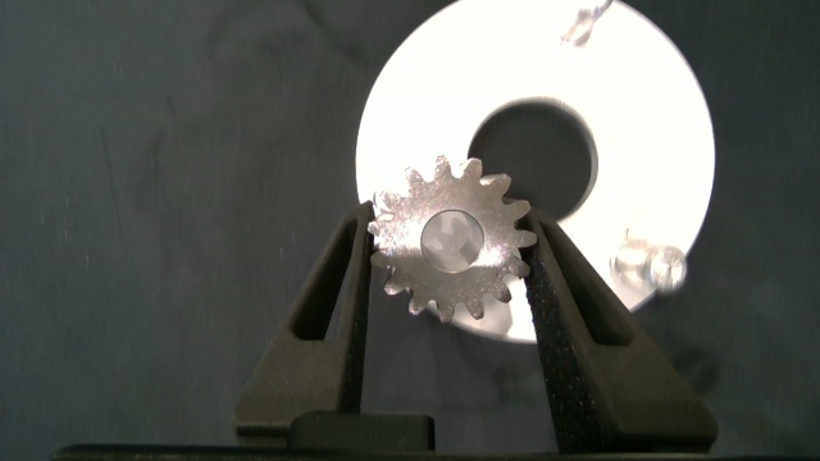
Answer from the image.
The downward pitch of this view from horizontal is 88°.
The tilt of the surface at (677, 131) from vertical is 87°.
